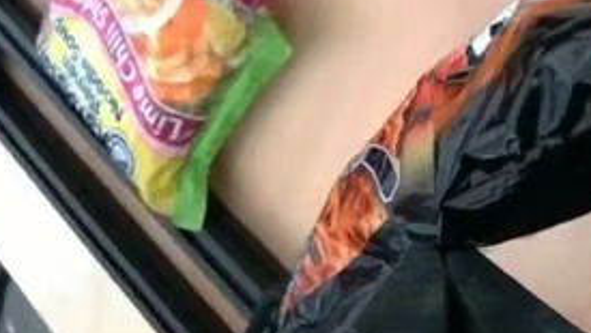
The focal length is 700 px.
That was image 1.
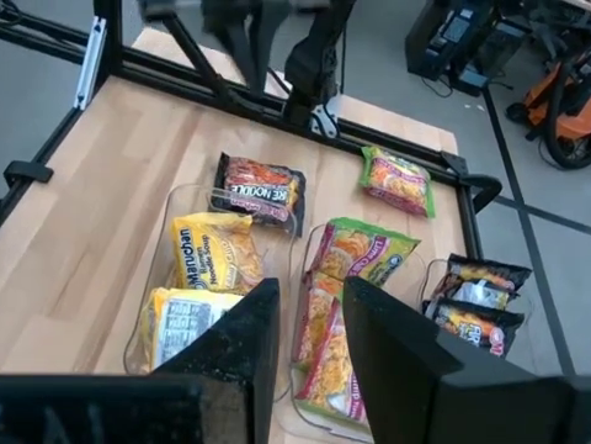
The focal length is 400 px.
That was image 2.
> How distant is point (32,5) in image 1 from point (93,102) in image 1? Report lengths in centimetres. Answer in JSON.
{"answer_cm": 12.1}
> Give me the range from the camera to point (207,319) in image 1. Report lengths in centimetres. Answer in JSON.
{"answer_cm": 33.6}
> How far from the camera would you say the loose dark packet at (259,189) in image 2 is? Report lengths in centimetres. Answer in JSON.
{"answer_cm": 63.1}
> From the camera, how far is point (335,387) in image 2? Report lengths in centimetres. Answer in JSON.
{"answer_cm": 46.9}
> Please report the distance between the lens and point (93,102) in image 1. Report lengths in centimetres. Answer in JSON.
{"answer_cm": 31.6}
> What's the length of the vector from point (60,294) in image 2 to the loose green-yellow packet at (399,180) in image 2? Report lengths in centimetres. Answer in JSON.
{"answer_cm": 58.1}
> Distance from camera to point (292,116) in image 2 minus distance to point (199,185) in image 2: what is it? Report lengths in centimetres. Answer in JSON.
{"answer_cm": 12.5}
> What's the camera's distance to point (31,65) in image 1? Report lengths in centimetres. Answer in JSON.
{"answer_cm": 38.4}
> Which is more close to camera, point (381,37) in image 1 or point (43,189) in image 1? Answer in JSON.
{"answer": "point (381,37) in image 1"}
